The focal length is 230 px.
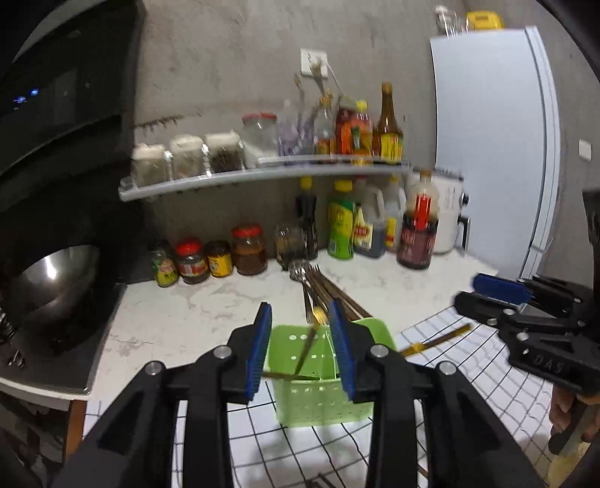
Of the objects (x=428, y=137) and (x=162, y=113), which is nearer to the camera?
(x=162, y=113)

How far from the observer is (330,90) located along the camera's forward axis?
0.569 metres

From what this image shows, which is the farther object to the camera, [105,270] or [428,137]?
[428,137]

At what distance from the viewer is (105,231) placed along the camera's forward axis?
18.81 inches

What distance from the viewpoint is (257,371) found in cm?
7.4

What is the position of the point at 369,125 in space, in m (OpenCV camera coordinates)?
(0.199, -0.358, 0.560)

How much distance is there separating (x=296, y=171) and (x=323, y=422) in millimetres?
492

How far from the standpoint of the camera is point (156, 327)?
0.427 meters

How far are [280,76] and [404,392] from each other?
2.320 ft

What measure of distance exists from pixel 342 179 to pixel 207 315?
51.3cm

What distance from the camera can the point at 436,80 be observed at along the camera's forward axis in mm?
629

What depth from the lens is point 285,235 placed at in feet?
2.095

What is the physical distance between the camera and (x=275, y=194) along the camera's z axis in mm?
640

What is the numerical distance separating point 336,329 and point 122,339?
0.518m

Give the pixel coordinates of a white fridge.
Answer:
(495, 143)

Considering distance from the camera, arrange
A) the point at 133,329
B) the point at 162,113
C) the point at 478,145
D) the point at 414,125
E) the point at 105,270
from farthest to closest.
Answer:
the point at 414,125 → the point at 478,145 → the point at 105,270 → the point at 162,113 → the point at 133,329

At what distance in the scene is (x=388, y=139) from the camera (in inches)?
22.57

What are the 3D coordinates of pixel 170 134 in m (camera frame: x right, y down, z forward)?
(-0.336, -0.308, 0.476)

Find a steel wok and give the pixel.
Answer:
(49, 278)
